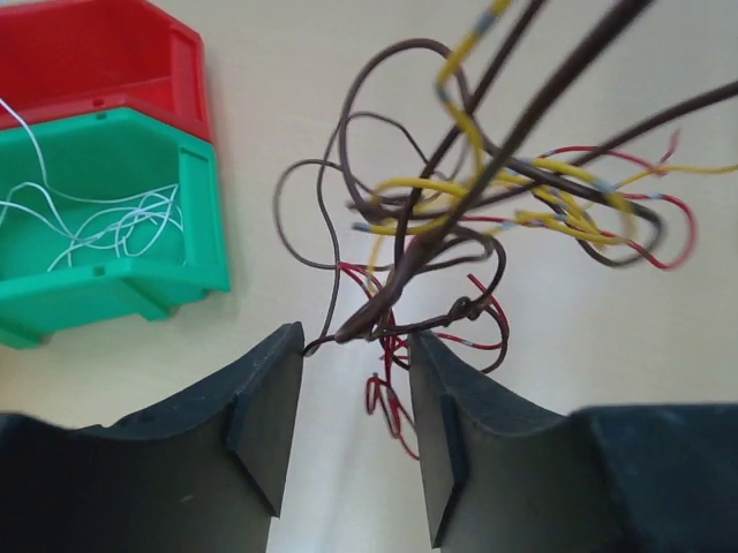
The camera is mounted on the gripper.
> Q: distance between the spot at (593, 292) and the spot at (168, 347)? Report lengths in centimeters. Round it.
Straight line: 30 centimeters.
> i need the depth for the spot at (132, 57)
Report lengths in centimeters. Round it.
37 centimeters, roughly.
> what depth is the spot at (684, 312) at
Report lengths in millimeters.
I'd estimate 312 millimeters.
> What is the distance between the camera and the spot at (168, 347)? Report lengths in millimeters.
It's about 309 millimeters away.
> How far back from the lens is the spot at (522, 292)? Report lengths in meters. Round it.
0.32 meters, roughly.
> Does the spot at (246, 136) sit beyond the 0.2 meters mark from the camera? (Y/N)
Y.
